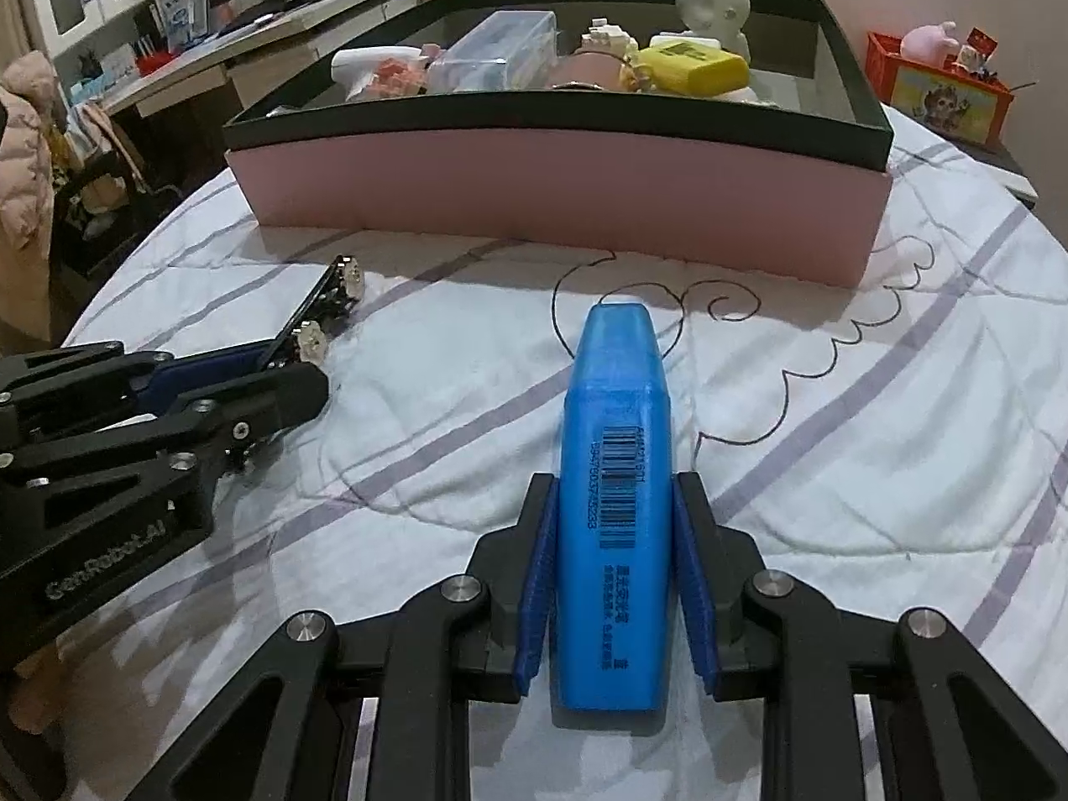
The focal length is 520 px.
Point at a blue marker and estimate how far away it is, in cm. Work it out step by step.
Position in the image: (614, 549)
Endpoints: (560, 505), (670, 509)
Size in pixels = sqrt((670 - 560)**2 + (509 - 505)**2) = 110 px
Physical size ~ 2.3 cm
Depth = focal length * physical size / size in pixels = 520 * 2.3 / 110 = 10.9 cm
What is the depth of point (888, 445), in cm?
12.0
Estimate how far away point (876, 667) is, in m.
0.06
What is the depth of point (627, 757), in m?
0.08
